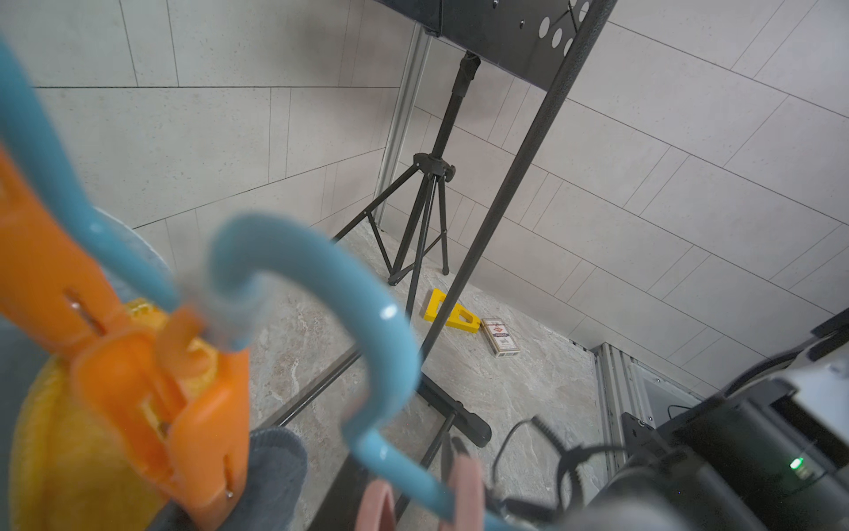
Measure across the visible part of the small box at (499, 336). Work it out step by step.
Physical size: about 8.9 cm
Edges: (491, 318), (508, 356)
Size in pixels = sqrt((508 - 491)^2 + (356 - 318)^2) = 42 px
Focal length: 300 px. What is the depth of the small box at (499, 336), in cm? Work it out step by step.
Depth = focal length * physical size / size in pixels = 300 * 8.9 / 42 = 63.6 cm
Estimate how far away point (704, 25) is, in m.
0.494
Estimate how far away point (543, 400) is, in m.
0.598
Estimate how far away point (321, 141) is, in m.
0.529
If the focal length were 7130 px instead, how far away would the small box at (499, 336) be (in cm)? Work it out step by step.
Depth = focal length * physical size / size in pixels = 7130 * 8.9 / 42 = 1510.9 cm
